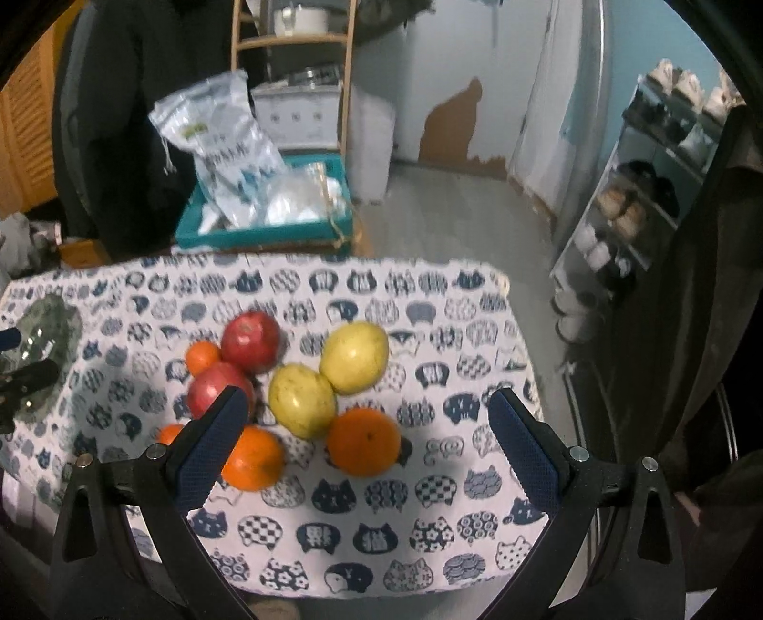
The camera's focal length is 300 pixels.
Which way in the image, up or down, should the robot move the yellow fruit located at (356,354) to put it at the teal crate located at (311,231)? Up
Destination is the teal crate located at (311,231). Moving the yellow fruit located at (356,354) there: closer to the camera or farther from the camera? Farther
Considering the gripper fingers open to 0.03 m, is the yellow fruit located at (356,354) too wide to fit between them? Yes
